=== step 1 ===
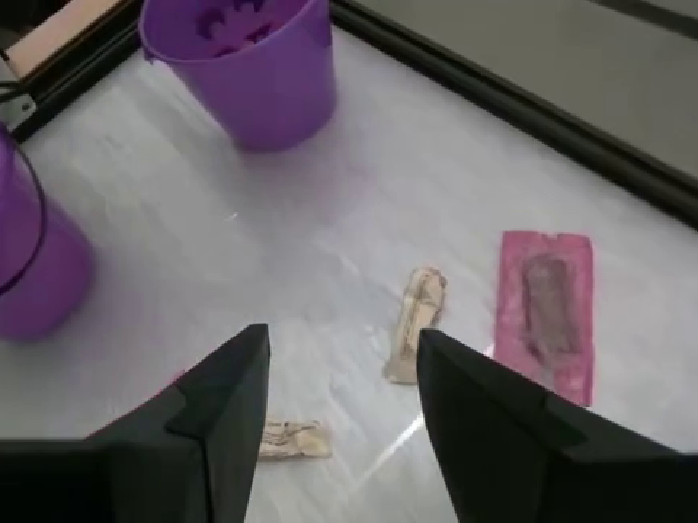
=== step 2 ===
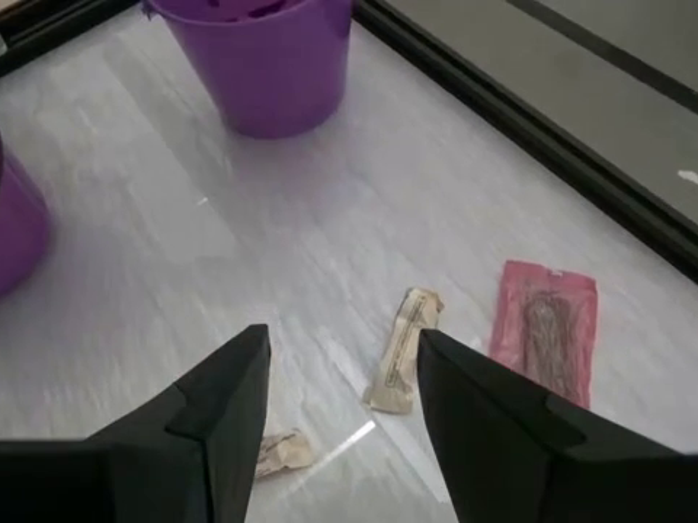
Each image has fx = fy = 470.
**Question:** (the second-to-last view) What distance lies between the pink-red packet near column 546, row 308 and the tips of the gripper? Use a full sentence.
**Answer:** The gap between the jaw tips and the pink-red packet near column 546, row 308 is about 23.2 cm.

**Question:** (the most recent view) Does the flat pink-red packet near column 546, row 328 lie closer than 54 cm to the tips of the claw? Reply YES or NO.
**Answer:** YES

